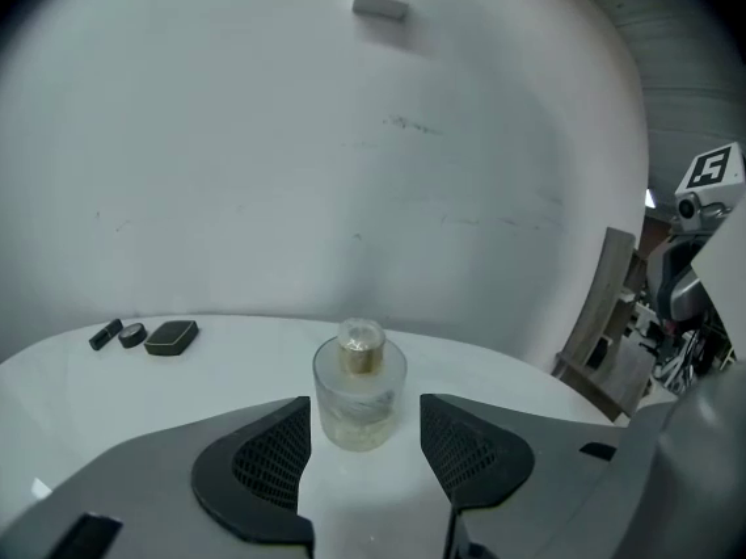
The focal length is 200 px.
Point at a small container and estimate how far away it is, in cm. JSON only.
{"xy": [358, 368], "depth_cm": 12.0}
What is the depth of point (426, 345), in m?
0.275
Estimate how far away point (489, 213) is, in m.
0.341
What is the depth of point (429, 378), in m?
0.219
